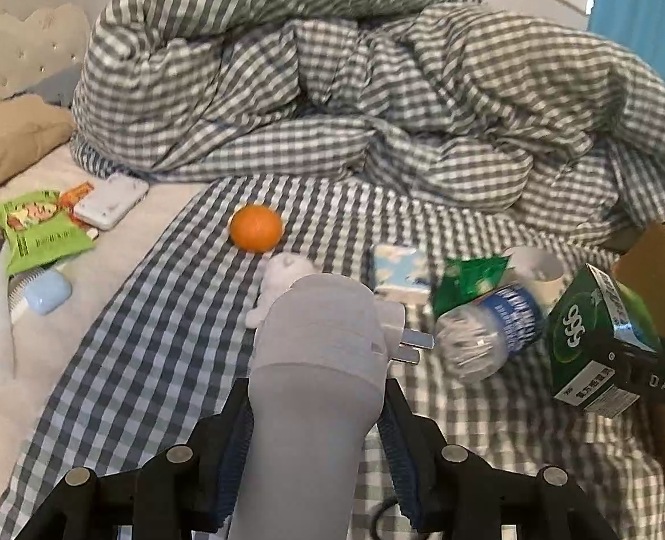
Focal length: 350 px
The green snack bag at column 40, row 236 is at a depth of 275 mm.
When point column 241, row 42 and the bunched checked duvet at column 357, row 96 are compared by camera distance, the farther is the bunched checked duvet at column 357, row 96.
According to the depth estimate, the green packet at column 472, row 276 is 300 mm from the camera.
